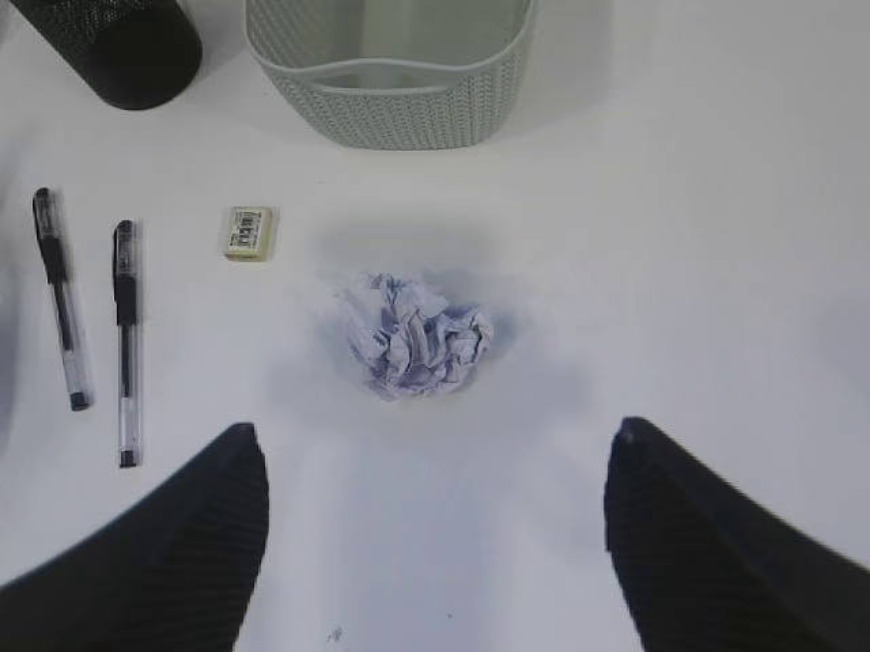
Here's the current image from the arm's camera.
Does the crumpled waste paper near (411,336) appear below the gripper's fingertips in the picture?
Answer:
No.
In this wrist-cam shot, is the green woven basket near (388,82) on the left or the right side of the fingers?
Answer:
Left.
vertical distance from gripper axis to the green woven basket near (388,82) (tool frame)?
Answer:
Up: 35 mm.
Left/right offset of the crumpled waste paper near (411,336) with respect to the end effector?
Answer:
Left: 6 mm.
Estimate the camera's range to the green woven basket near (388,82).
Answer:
332 mm.
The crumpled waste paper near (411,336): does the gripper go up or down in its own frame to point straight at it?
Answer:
Down.
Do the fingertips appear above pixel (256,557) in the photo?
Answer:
Yes.
